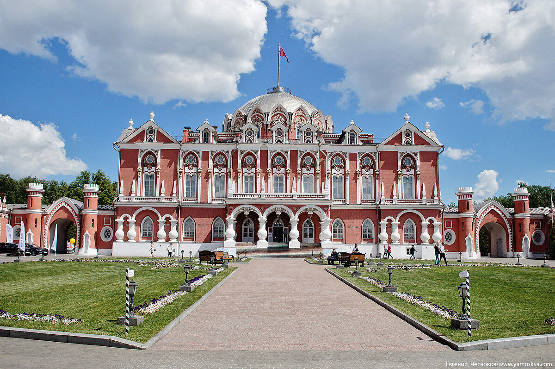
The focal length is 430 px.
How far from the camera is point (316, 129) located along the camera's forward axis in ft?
149

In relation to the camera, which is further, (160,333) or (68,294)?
(68,294)

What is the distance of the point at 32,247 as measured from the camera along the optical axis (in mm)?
40156

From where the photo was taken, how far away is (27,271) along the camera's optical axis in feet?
73.6

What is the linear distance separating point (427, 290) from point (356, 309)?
5096 millimetres

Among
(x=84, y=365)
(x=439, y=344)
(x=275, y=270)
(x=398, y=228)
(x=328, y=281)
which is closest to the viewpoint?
(x=84, y=365)

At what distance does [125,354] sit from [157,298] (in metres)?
5.51

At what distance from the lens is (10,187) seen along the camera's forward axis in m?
72.1

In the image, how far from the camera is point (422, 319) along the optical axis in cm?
1105

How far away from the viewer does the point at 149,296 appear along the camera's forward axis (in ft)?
46.7

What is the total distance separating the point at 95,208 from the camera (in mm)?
43438

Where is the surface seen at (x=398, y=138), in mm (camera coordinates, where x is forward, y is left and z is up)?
(44812, -12720, 4864)

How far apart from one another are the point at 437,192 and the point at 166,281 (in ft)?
110

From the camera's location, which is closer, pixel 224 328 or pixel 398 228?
pixel 224 328

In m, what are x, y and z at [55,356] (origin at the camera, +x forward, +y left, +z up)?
(7.99, 4.17, -3.23)

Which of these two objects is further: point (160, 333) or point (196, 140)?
point (196, 140)

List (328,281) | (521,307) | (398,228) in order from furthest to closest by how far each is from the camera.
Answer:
(398,228), (328,281), (521,307)

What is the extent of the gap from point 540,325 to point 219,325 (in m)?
7.93

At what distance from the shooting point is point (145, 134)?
44188 mm

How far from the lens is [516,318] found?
445 inches

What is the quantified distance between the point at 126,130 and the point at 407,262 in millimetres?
32411

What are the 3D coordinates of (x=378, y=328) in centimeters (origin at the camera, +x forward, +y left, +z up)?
(1060, -251, -357)

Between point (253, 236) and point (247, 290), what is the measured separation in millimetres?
27013
